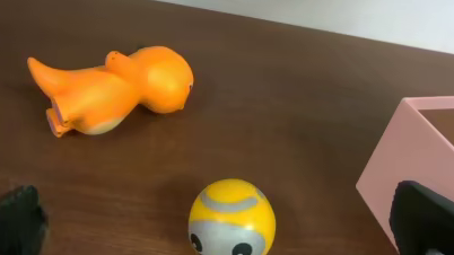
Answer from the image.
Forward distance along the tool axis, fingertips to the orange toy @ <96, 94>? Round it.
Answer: 20 centimeters
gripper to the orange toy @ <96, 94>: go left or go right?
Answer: left
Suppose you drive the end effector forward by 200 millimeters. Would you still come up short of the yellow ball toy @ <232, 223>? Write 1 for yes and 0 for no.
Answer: 0
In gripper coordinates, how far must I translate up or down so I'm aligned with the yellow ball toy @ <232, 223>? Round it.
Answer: 11 centimeters down
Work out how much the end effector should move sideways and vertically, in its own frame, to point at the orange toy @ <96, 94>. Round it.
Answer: 10 centimeters left; 8 centimeters down
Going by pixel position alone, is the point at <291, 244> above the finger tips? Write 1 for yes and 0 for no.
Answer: 0
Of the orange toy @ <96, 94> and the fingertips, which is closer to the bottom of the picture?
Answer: the fingertips
